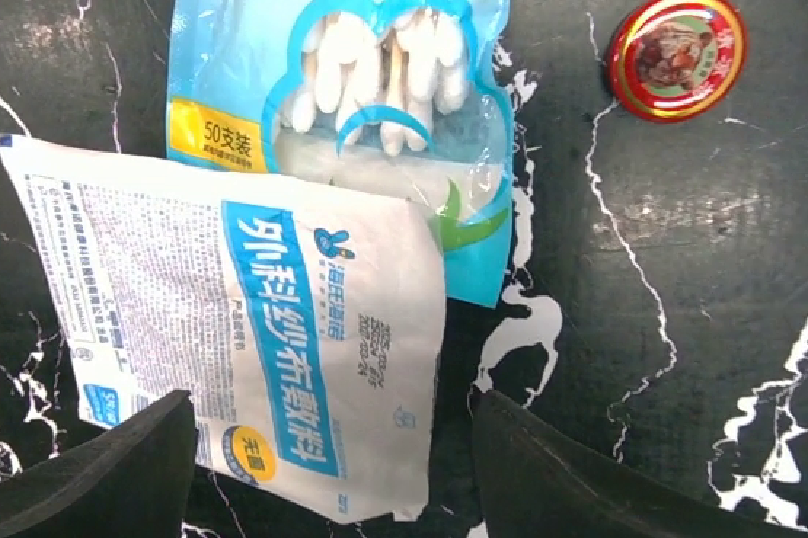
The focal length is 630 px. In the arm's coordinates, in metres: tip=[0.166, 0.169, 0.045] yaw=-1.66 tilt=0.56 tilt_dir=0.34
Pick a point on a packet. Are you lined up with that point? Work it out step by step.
Packet: at (262, 346)
Spot straight below the gripper: (332, 404)
Offset right in the picture ≈ -0.017 m
Offset up in the picture ≈ 0.012 m
Picture right, in the arm's axes = (cos(yaw), sin(yaw)) = (cos(-1.66), sin(-1.66)) = (-0.089, -0.996)
Picture up, in the arm's axes = (-sin(yaw), cos(yaw)) = (0.996, -0.089)
Move = offset right × picture right + offset up × picture up = -0.017 × (-0.089, -0.996) + 0.012 × (0.996, -0.089) = (0.013, 0.016) m
Goal = tip + move = (0.166, 0.169) + (0.013, 0.016) = (0.179, 0.185) m
Distance to move = √(0.013² + 0.016²) = 0.021 m
Lined up (within 0.02 m)? 0.021 ≥ 0.02, so no
